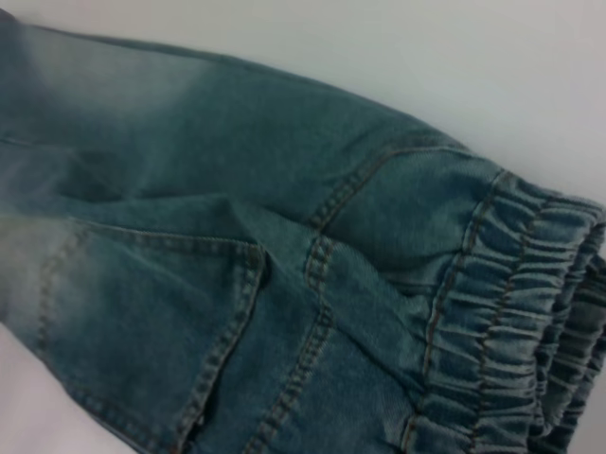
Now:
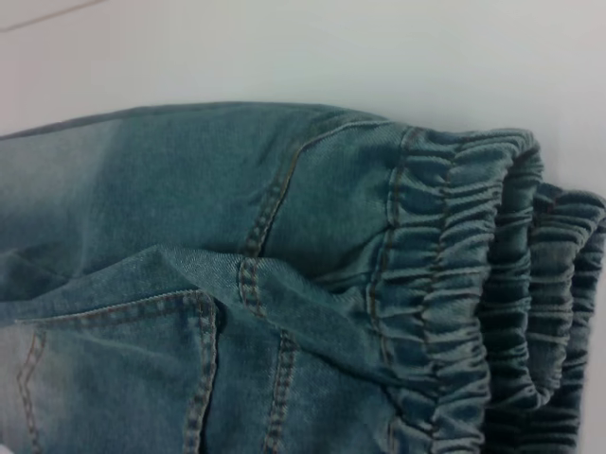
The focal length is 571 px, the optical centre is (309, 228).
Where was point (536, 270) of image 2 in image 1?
[570, 323]
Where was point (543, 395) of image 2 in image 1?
[547, 428]
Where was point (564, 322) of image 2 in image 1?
[578, 373]
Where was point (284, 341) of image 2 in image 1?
[322, 317]
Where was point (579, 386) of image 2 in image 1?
[571, 431]
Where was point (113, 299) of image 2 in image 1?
[171, 227]
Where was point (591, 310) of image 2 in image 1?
[598, 370]
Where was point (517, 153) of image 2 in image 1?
[594, 225]
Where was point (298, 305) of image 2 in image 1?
[354, 289]
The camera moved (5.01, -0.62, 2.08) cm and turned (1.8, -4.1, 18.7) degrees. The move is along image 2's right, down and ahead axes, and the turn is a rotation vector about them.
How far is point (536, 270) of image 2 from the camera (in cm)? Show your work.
Same point in image 1: (570, 323)
Lens distortion: small
Without the rotation = (570, 323) rotated by (-1.8, 4.1, -18.7) degrees = (642, 246)
Disparity in x = 642 - 536 = 106 px
Pixels from centre = 642 - 309 = 333 px
Depth = (focal length * move right - pixels from centre * move ahead) / disparity = (571 * 5.01 - 333 * 2.08) / 106 = (2860.71 - 692.64) / 106 = 2168.07 / 106 = 20.5 cm
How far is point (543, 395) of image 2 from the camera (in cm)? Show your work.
Same point in image 1: (547, 428)
Lens distortion: small
Without the rotation = (547, 428) rotated by (-1.8, 4.1, -18.7) degrees = (656, 358)
Disparity in x = 656 - 543 = 113 px
Pixels from centre = 656 - 309 = 347 px
Depth = (focal length * move right - pixels from centre * move ahead) / disparity = (571 * 5.01 - 347 * 2.08) / 113 = (2860.71 - 721.76) / 113 = 2138.95 / 113 = 18.9 cm
